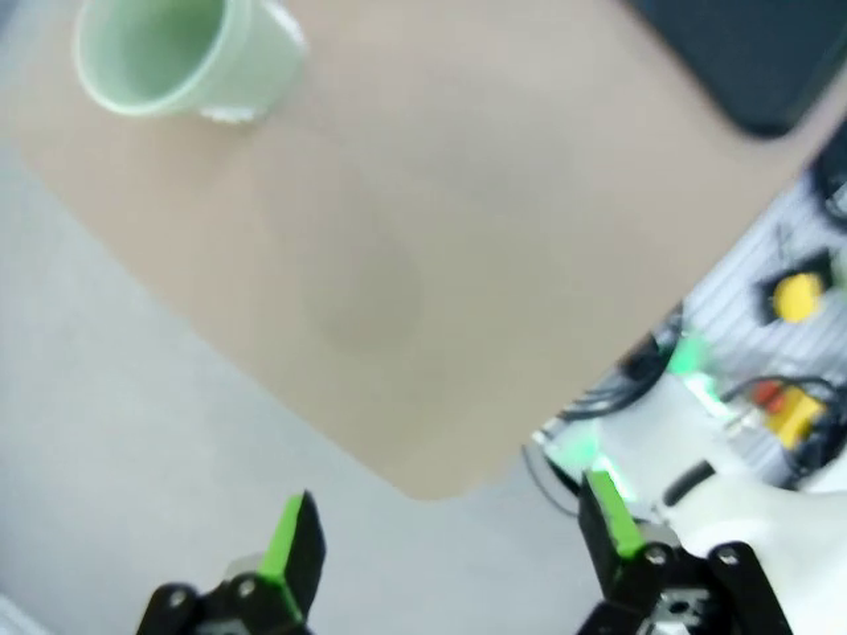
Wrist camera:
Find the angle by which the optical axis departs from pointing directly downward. 19 deg
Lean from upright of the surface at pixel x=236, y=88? 4 deg
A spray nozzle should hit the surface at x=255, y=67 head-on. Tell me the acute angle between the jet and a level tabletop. 5 deg
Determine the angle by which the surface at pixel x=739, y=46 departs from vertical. 89 deg
